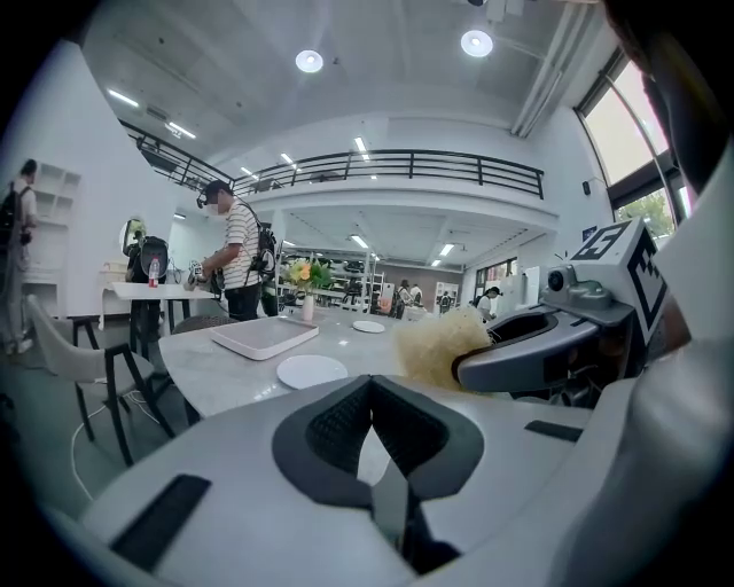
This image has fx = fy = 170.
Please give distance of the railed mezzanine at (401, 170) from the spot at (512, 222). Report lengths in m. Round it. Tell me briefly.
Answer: Close to 2.2 m.
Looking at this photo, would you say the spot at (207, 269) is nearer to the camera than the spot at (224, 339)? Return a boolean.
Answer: False
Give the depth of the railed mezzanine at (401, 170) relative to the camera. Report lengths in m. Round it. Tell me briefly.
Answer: I'd say 2.8 m.
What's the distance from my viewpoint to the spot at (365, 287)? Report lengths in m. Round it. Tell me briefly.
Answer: Its depth is about 3.0 m.
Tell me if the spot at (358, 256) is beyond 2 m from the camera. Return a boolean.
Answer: True
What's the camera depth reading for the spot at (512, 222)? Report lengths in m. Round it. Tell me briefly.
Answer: Looks like 2.4 m.
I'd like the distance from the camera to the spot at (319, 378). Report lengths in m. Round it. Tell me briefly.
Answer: I'd estimate 0.3 m.
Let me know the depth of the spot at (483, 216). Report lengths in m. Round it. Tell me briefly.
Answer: It's 2.5 m away.
